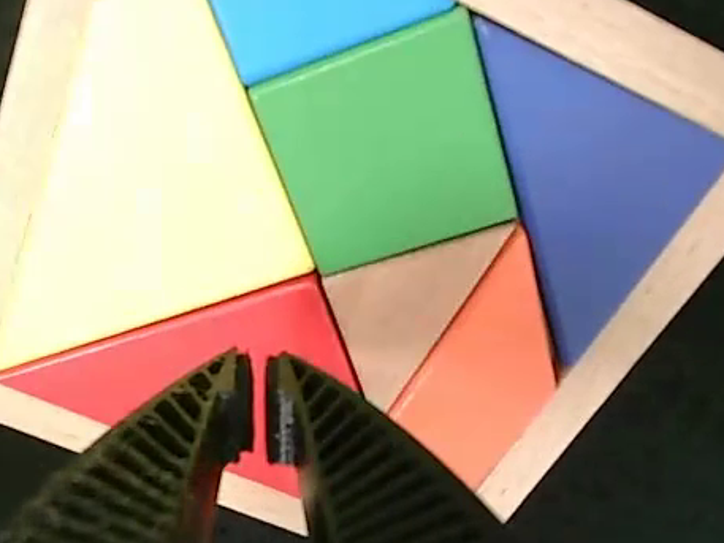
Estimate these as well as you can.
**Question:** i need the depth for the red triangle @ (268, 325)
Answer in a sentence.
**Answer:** Its depth is about 13.7 cm.

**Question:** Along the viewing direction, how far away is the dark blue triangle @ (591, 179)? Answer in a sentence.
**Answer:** The camera is 13.0 cm from the dark blue triangle @ (591, 179).

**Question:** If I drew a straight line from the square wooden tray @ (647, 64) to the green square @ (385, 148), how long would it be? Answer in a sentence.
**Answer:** I get 4.5 cm.

